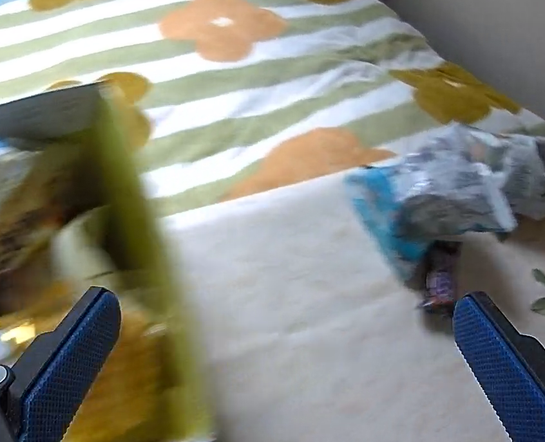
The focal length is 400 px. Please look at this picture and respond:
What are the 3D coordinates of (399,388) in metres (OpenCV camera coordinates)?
(0.098, 0.135, 0.284)

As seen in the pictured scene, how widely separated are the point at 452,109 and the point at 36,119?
2.214 feet

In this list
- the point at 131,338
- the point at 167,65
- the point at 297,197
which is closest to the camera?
the point at 131,338

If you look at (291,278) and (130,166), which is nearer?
(130,166)

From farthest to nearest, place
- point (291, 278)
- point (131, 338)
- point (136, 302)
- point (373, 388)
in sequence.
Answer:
1. point (291, 278)
2. point (373, 388)
3. point (136, 302)
4. point (131, 338)

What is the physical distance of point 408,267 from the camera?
330 millimetres

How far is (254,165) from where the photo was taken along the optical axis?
59.5 cm

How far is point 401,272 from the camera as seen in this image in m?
0.34

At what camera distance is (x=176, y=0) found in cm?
85.4

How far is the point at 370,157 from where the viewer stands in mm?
586

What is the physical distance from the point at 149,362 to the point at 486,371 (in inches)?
7.74

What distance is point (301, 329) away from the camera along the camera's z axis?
0.30m

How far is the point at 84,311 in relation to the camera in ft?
0.31

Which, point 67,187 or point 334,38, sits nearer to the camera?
point 67,187

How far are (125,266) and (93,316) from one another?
201 mm

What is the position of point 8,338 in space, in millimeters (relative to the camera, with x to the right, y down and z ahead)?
(-162, 76, 197)

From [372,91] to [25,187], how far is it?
0.65 meters

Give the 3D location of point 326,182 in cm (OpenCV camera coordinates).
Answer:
(5.4, -3.9, 39.2)

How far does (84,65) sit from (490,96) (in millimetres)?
843

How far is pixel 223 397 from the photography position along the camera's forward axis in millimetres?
269

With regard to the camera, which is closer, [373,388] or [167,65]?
[373,388]

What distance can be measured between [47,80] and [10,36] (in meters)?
0.25

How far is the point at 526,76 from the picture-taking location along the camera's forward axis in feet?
2.55
